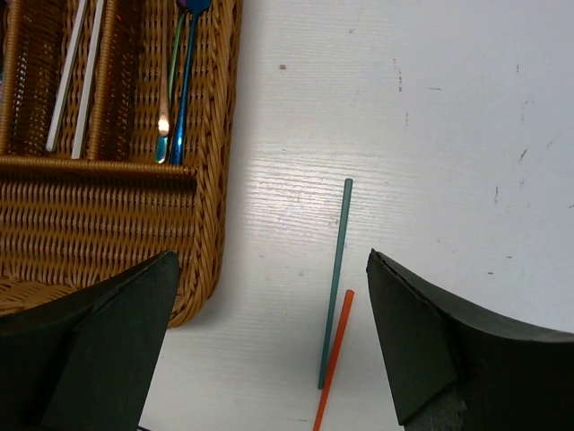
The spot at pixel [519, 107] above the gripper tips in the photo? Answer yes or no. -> Yes.
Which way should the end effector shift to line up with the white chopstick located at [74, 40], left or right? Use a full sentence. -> With the gripper as reference, the white chopstick located at [74, 40] sits to the left.
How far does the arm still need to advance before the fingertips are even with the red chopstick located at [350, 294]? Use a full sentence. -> The axial distance from the jaws to the red chopstick located at [350, 294] is 6.5cm.
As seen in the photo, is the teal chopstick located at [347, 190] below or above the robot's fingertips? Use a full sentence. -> The teal chopstick located at [347, 190] appears above the robot's fingertips in the photo.
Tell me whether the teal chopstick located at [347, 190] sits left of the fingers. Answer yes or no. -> no
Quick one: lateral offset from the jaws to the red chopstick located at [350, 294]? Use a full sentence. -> Seen from the wrist camera, the red chopstick located at [350, 294] is offset from the fingertips by 6.2cm to the right.
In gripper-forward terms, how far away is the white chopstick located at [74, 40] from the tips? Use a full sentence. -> The white chopstick located at [74, 40] lies ahead of the gripper tips, along the gripper axis, by 26.9cm.
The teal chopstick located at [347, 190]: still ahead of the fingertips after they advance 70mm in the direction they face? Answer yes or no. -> yes
